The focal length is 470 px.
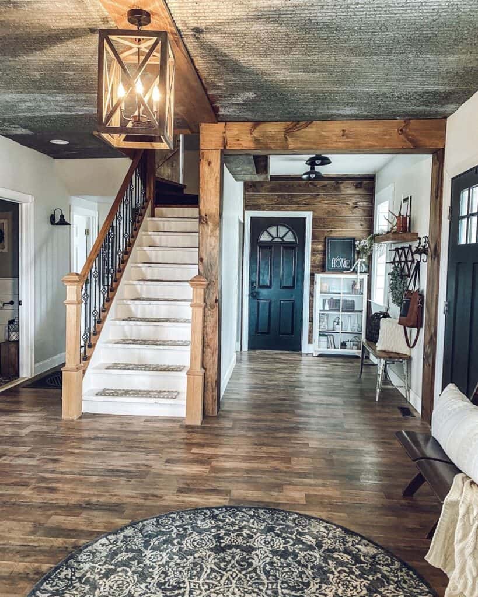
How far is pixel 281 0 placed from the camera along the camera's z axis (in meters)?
2.14

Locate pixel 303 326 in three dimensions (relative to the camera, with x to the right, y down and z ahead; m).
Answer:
(1.01, 0.43, 7.36)

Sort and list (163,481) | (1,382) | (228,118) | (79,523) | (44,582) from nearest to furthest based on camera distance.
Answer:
(44,582) → (79,523) → (163,481) → (228,118) → (1,382)

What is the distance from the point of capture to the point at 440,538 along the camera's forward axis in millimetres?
1863

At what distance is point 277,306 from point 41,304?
3.46 m

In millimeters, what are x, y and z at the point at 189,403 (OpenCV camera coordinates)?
(-411, 878, 3941)

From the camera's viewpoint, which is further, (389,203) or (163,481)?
(389,203)

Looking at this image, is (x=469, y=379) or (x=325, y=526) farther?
(x=469, y=379)

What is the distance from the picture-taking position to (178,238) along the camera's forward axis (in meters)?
5.81

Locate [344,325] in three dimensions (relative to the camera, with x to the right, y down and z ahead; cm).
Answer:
(163, 41, 726)

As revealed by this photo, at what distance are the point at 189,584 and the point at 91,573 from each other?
0.43 metres

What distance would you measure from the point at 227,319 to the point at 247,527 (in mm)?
3029

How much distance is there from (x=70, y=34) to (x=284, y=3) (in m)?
1.16

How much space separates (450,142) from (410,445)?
8.19 feet

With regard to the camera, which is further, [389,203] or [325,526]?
[389,203]

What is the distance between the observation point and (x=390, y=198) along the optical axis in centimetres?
597

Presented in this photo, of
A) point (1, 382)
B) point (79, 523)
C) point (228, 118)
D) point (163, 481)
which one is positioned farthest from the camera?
point (1, 382)

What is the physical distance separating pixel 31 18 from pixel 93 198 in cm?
426

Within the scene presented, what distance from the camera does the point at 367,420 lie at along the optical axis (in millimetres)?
4121

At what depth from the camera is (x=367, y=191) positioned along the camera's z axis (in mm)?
7109

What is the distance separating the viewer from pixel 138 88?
1.96 metres

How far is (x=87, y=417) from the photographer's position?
404 centimetres

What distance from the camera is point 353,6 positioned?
218 centimetres
